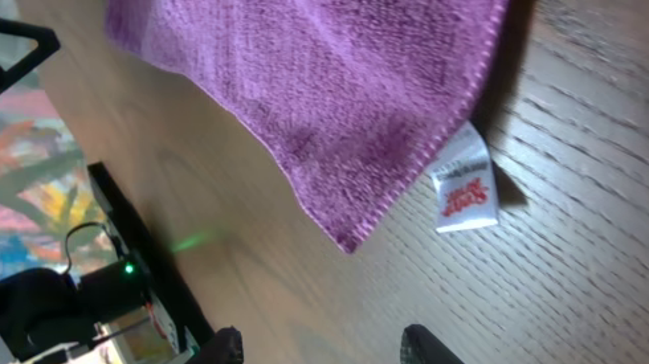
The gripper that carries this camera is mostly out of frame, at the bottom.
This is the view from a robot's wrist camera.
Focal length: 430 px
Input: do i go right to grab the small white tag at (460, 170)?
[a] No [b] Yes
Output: [b]
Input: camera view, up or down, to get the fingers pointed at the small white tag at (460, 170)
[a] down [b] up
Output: [b]
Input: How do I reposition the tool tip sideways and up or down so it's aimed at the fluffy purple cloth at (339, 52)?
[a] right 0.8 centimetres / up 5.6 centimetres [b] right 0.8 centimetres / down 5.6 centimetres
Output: [a]
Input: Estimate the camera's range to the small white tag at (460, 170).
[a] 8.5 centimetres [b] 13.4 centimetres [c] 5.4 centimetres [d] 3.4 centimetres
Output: [b]
